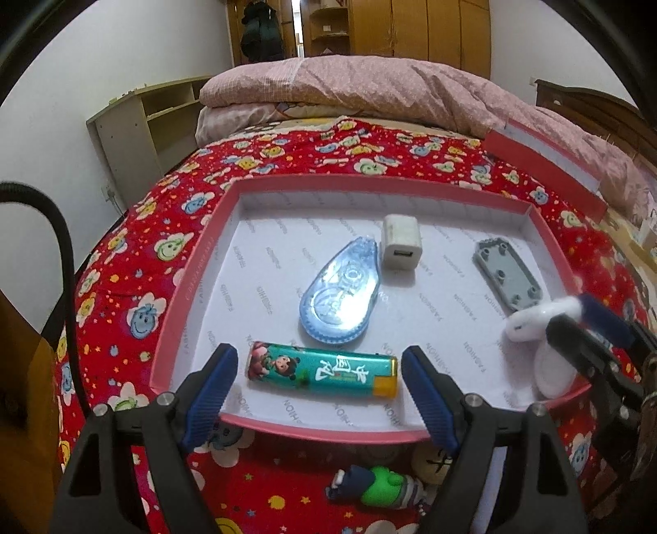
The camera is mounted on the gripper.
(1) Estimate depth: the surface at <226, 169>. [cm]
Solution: 30.3 cm
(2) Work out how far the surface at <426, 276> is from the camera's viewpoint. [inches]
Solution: 6.5 in
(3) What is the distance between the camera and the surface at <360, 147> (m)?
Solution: 0.319 m
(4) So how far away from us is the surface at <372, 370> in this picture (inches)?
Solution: 4.8 in
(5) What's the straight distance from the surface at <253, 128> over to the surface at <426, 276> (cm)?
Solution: 63.8 cm
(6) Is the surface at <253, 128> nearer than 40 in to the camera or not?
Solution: Yes
